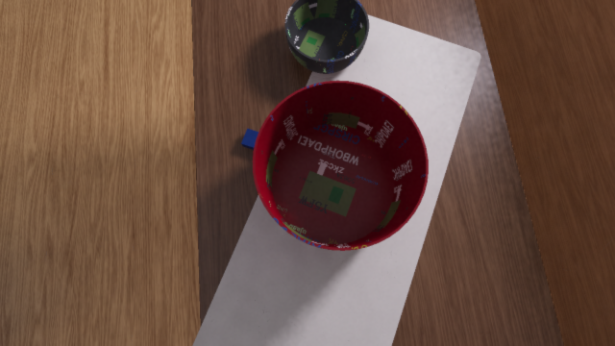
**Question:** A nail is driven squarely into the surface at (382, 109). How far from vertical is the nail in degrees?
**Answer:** about 89 degrees

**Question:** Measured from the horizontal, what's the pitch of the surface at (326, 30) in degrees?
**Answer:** about 0 degrees

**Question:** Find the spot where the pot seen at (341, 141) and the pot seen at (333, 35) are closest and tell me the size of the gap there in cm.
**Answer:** about 7.6 cm

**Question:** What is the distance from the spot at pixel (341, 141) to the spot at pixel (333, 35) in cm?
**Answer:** about 20.3 cm

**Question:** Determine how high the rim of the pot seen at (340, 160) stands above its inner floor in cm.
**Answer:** about 13.0 cm

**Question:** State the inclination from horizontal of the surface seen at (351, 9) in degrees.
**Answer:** about 84 degrees

